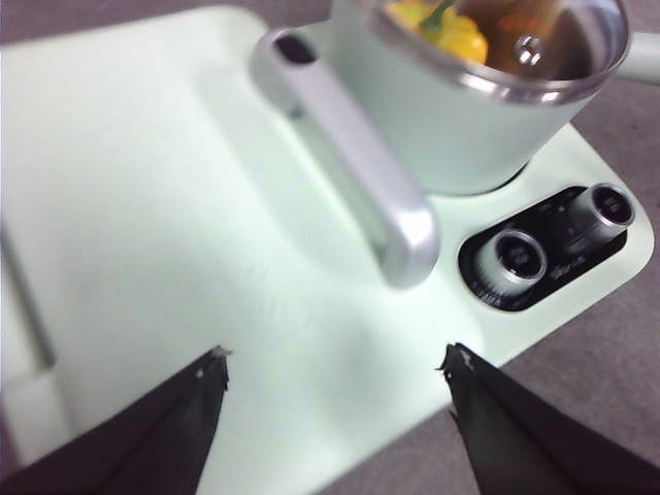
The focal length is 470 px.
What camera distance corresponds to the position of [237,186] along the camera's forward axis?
222 millimetres

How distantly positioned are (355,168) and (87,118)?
13.1 centimetres

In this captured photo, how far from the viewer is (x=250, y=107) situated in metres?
0.246

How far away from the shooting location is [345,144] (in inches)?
7.98

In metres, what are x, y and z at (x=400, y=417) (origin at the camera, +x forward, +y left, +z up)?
(0.191, -0.026, -0.069)

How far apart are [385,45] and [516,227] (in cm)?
13.6

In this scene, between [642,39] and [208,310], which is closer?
[208,310]

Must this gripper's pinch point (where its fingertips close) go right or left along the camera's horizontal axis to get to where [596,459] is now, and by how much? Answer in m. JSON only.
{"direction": "right", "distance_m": 0.038}

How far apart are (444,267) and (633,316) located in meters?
0.182

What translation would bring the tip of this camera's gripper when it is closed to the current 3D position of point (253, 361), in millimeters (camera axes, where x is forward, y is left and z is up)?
(64, 35, -16)

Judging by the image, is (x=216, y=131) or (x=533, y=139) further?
(x=533, y=139)

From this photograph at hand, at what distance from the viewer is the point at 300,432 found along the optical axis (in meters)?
0.179

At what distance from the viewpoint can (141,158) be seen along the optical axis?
0.219 metres

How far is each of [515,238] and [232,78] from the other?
17.8cm

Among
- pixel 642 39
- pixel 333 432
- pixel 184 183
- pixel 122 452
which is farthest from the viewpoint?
pixel 642 39

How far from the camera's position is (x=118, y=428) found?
0.083 metres

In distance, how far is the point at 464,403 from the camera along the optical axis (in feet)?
0.351

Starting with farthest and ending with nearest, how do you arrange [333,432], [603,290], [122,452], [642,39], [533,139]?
[642,39]
[603,290]
[533,139]
[333,432]
[122,452]

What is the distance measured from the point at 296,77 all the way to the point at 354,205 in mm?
63

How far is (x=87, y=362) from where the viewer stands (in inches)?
6.92

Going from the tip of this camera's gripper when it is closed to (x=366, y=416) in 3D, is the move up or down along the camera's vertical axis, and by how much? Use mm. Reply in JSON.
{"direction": "down", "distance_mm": 37}

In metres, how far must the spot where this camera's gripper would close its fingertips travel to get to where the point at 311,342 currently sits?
0.074

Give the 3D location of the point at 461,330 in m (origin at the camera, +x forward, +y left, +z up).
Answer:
(0.213, -0.056, -0.037)

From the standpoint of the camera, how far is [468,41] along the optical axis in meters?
0.283

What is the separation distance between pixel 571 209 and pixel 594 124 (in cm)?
18.5

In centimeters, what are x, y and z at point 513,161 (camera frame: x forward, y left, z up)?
(27.5, -10.2, 5.1)
